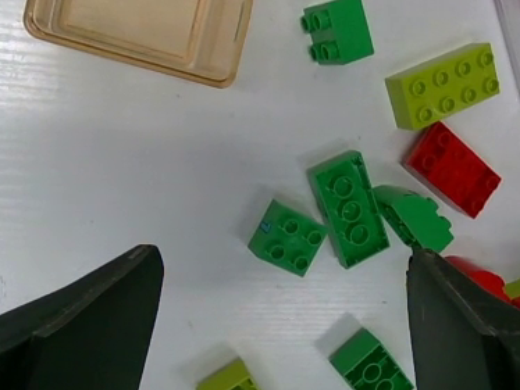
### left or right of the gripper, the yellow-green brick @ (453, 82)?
right

